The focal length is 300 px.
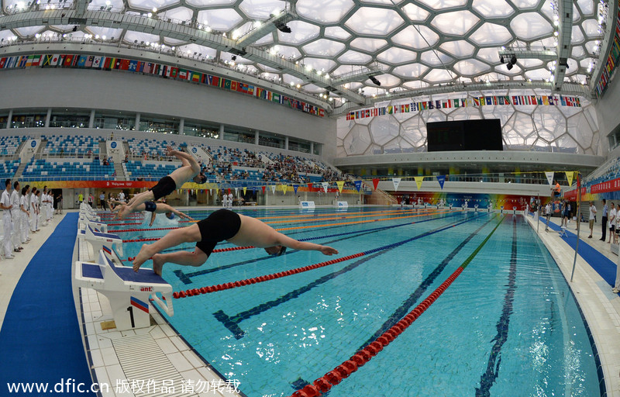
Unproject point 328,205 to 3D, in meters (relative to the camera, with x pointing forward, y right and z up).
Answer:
(25.72, 1.62, -0.63)

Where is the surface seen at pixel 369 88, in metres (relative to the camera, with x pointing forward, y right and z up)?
(29.39, 5.78, 10.77)

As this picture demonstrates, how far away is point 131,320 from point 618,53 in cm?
2101

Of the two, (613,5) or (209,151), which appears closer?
(613,5)

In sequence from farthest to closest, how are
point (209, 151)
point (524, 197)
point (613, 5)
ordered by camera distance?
point (524, 197)
point (209, 151)
point (613, 5)

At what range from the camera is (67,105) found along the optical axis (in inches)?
869

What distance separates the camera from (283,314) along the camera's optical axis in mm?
2928

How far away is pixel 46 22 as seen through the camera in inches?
649

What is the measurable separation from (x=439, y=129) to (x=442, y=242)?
26384mm

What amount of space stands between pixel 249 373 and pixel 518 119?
129 feet

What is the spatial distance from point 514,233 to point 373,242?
598 centimetres

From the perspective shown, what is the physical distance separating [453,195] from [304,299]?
32.4 m

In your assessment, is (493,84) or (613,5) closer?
(613,5)

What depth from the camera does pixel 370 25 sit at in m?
20.0

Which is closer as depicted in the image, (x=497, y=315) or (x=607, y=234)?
(x=497, y=315)

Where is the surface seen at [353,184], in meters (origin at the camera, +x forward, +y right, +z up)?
(30.50, 4.43, 1.37)

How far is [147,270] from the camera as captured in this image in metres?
2.56

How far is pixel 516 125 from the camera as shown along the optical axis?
32.5m

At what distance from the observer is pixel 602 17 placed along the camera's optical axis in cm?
1355

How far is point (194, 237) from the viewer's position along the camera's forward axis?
197 centimetres

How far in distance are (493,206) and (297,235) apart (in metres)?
29.3

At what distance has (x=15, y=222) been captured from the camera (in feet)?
15.0

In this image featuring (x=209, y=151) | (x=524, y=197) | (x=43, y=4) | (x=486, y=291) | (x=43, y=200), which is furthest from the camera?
(x=524, y=197)
